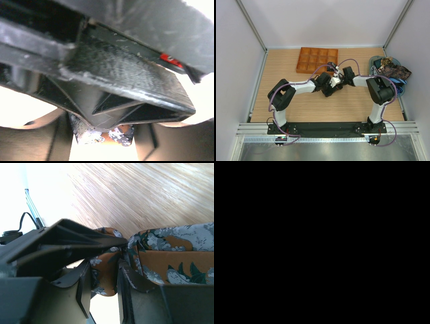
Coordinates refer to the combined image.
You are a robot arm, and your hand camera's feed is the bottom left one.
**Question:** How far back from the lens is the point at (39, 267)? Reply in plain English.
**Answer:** The distance between the camera and the point at (39, 267) comes out to 3.2 inches.

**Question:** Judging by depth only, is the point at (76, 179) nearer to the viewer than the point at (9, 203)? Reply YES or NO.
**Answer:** YES

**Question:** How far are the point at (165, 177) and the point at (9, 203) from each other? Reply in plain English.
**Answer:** In the real scene, the point at (165, 177) and the point at (9, 203) are separated by 29.1 inches, point to point.

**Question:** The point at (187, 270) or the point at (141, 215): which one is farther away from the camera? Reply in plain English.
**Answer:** Of the point at (187, 270) and the point at (141, 215), the more remote from the camera is the point at (141, 215).

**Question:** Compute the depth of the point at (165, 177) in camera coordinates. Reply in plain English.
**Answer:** Along the camera's viewing axis, the point at (165, 177) is 4.2 inches out.

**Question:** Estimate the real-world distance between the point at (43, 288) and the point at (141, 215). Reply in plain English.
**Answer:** The actual distance between the point at (43, 288) and the point at (141, 215) is close to 4.6 inches.

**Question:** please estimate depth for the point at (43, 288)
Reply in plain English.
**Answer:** From the lens, the point at (43, 288) is about 1.6 inches away.

